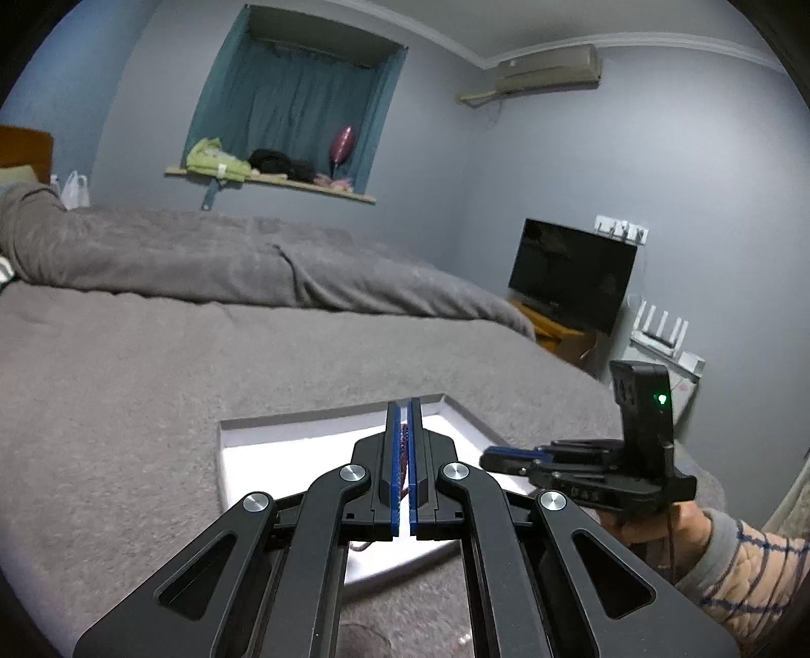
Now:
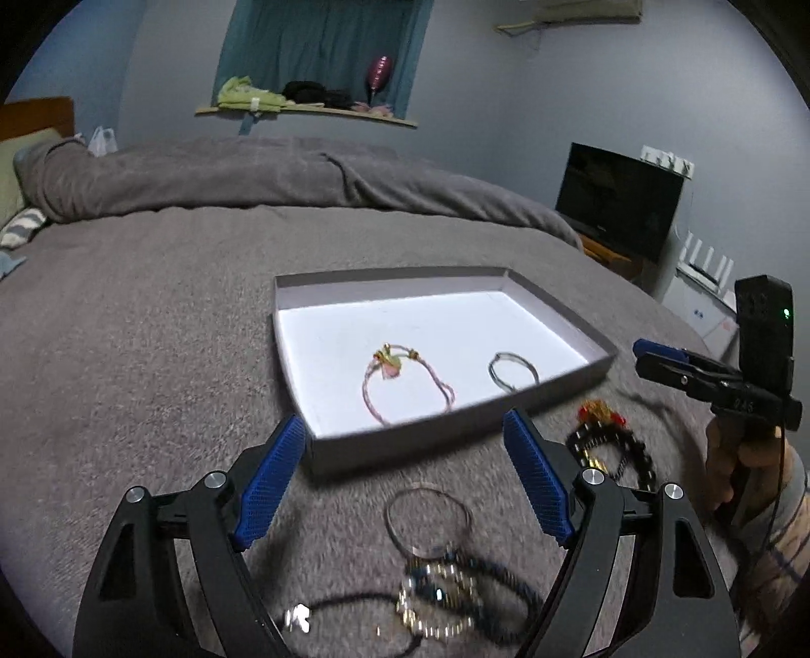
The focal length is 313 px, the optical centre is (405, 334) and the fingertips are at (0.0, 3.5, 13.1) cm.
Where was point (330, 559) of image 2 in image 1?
out of view
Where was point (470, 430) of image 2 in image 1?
[391, 579]
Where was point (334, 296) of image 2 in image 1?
[274, 436]
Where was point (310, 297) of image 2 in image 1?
[251, 438]
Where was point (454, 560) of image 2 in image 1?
out of view
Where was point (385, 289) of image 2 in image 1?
[320, 427]
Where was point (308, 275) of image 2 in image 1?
[247, 420]
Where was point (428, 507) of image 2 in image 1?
[356, 638]
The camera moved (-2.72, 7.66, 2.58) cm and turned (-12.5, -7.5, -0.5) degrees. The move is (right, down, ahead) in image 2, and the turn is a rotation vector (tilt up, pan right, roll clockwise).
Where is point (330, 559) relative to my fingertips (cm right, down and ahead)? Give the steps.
Same point in image 1: out of view, so can't triangulate
Depth by eye ≈ 11.5 cm
Right of the camera ≈ -3.5 cm
Down from the camera ≈ 10.5 cm
Offset = (right, down, depth) - fingertips = (-3.5, 10.5, 11.5) - (0.0, 3.5, 13.1) = (-3.5, 7.0, -1.6) cm
Would closing now pinch that exact spot? no
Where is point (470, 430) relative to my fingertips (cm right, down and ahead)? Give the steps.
Same point in image 1: (391, 579)
Lens distortion: too large to triangulate
Depth by eye ≈ 18.4 cm
Right of the camera ≈ 4.0 cm
Down from the camera ≈ 6.0 cm
Offset = (right, down, depth) - fingertips = (4.0, 6.0, 18.4) - (0.0, 3.5, 13.1) = (4.0, 2.5, 5.3) cm
Would closing now pinch that exact spot? no
